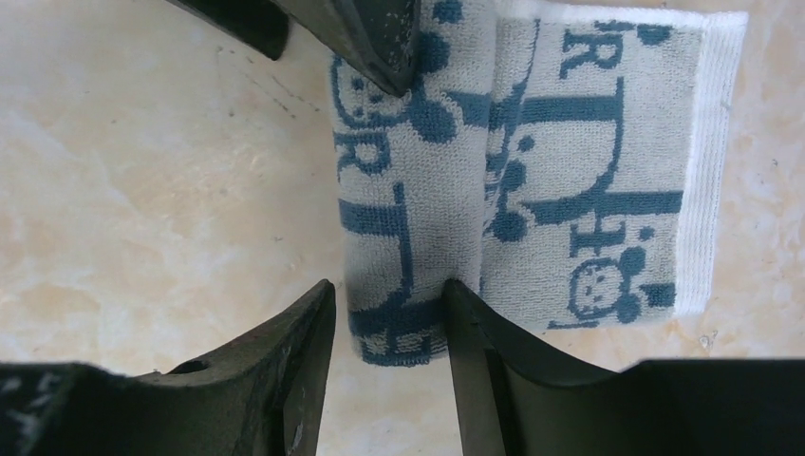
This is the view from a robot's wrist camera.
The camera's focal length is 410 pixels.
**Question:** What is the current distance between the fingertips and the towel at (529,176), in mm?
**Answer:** The gap is 67 millimeters.

